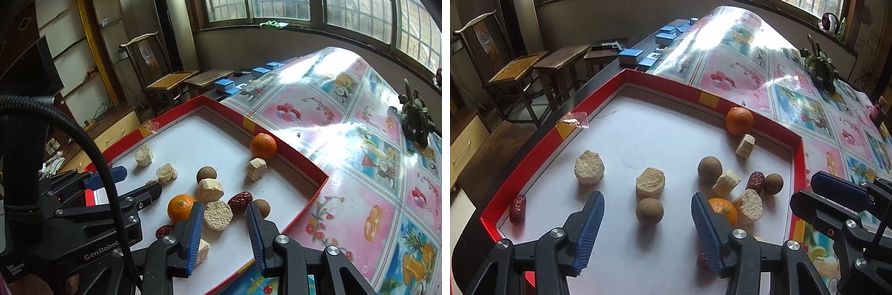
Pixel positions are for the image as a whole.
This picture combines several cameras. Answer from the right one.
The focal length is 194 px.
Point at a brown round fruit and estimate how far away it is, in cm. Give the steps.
Position in the image: (649, 211)
Edges: (635, 212), (663, 210)
Size in the image = √((663 - 635)² + (212 - 210)²) = 28 px
True size ≈ 2.1 cm
Distance = focal length · true size / size in the image = 194 · 2.1 / 28 = 14.6 cm
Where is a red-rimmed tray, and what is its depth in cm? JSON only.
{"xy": [533, 162], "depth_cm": 17.0}
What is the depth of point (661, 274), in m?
0.129
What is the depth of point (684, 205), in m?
0.165
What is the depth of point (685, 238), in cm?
14.7
